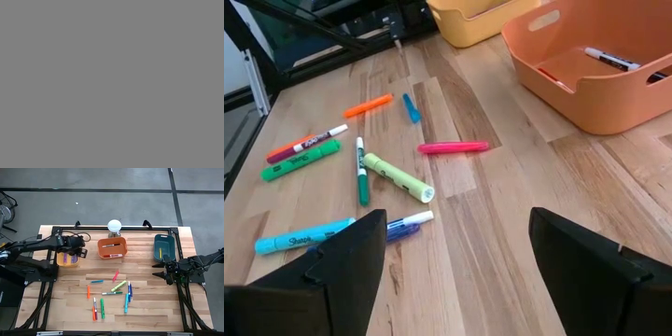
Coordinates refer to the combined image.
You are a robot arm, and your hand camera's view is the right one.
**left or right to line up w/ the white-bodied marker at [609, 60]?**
right

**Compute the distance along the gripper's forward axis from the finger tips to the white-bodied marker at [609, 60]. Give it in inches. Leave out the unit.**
12.6

